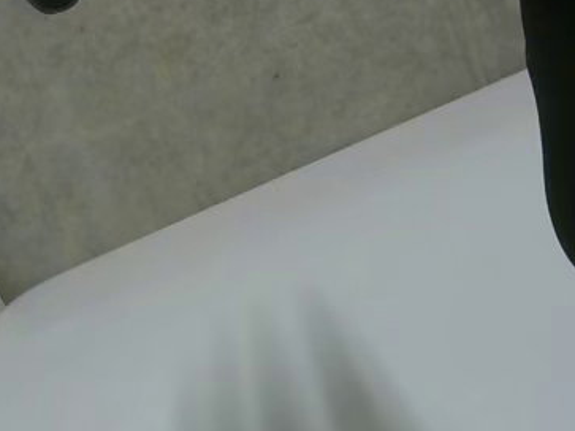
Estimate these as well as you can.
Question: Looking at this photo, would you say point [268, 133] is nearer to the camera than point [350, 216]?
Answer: no

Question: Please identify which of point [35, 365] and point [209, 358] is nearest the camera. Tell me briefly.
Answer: Going with point [209, 358].

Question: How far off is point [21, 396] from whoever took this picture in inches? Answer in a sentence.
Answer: It's roughly 16.8 inches from the lens.

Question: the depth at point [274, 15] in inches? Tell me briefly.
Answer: Depth: 24.5 inches.

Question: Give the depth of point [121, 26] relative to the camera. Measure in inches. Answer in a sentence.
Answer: That's 24.0 inches.

